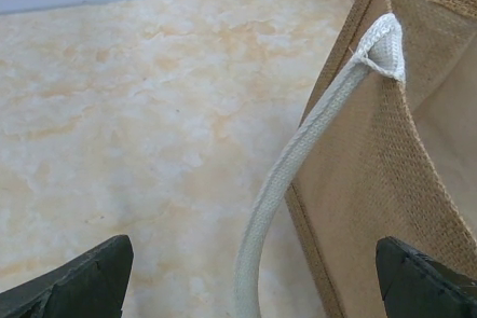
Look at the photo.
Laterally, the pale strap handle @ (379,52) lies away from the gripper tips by 5.0 centimetres to the right.
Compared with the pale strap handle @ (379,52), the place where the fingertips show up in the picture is lower.
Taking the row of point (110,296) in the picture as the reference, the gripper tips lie above it.
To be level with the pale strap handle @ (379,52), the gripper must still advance 7.1 centimetres.
